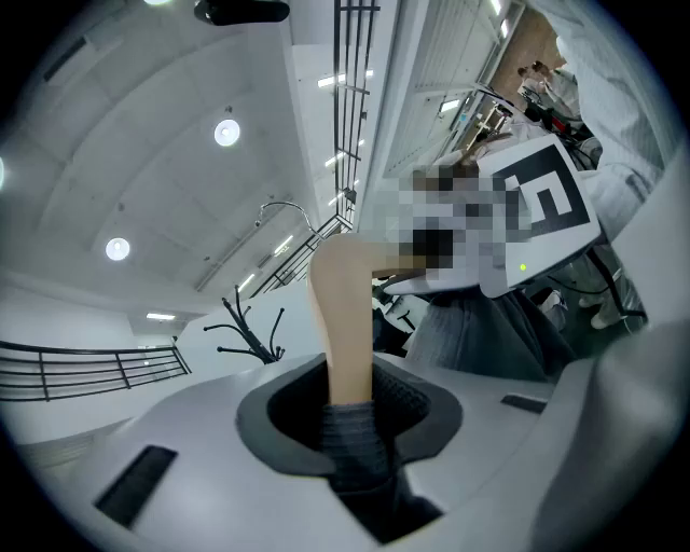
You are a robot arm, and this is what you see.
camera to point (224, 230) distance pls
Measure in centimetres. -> Close to 438.0 cm.
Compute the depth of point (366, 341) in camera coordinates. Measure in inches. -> Roughly 3.8 in.
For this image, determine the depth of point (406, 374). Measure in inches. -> Roughly 2.8 in.
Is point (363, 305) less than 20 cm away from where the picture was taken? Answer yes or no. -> Yes.
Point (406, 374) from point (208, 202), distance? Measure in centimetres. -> My estimate is 535.3 cm.
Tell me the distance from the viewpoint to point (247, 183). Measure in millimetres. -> Roughly 3936 mm.
